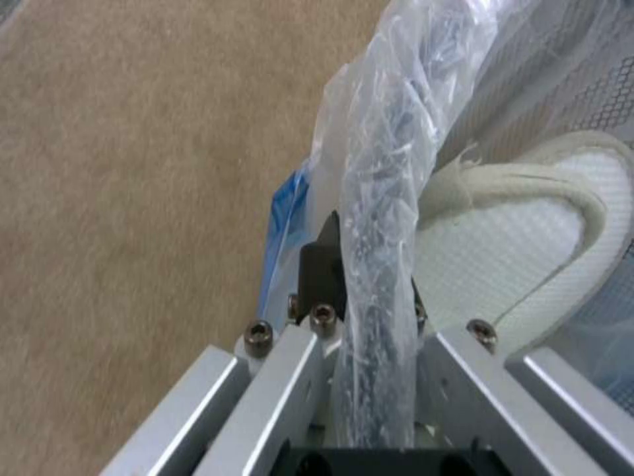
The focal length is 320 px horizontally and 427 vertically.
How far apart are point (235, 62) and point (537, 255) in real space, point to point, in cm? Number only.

42.7

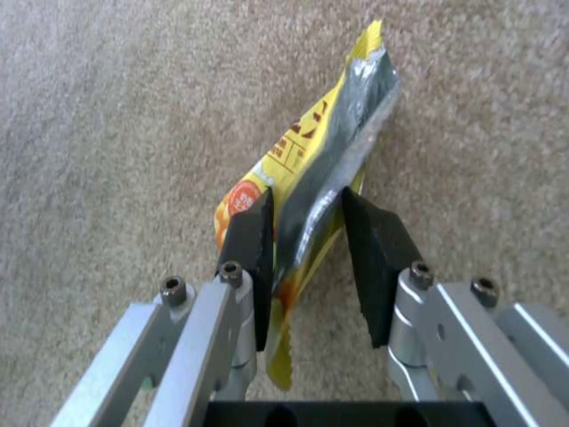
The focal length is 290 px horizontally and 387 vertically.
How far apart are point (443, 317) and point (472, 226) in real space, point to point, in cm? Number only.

7.3

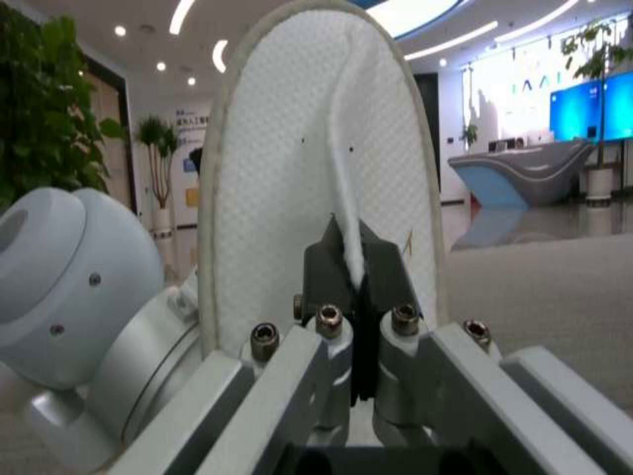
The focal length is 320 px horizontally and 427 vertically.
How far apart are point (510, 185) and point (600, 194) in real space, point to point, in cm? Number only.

148.9

